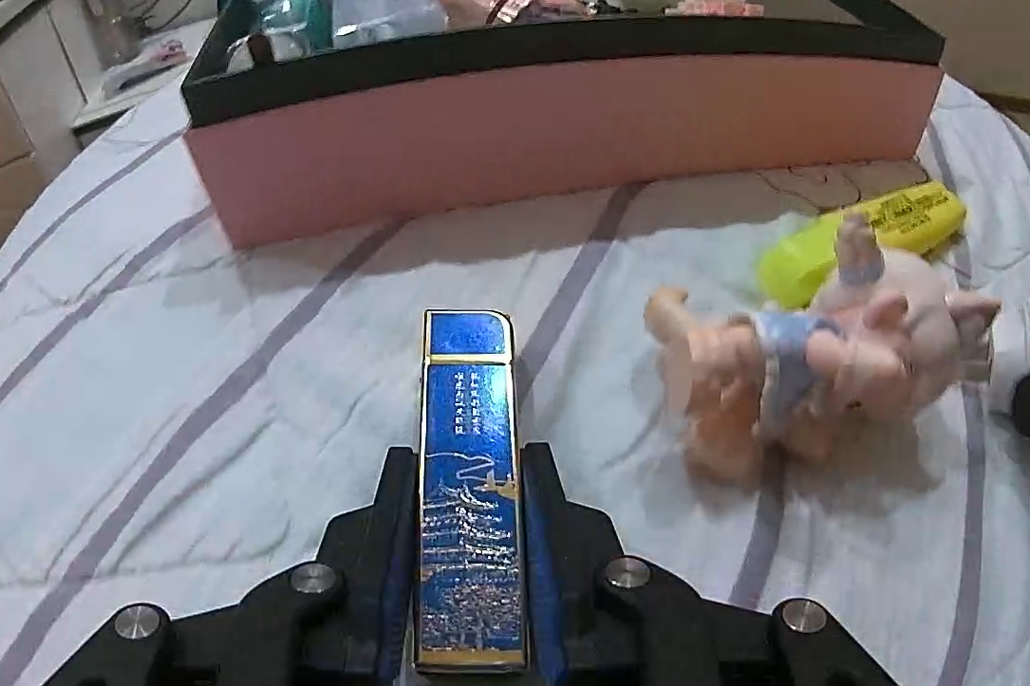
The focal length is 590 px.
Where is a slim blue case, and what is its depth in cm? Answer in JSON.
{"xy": [473, 625], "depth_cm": 8.8}
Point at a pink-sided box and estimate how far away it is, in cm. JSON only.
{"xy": [477, 116], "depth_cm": 15.7}
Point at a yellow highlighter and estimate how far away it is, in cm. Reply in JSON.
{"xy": [915, 218], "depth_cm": 14.5}
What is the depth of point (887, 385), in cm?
8.9
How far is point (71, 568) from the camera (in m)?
0.104
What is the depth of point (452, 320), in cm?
12.9
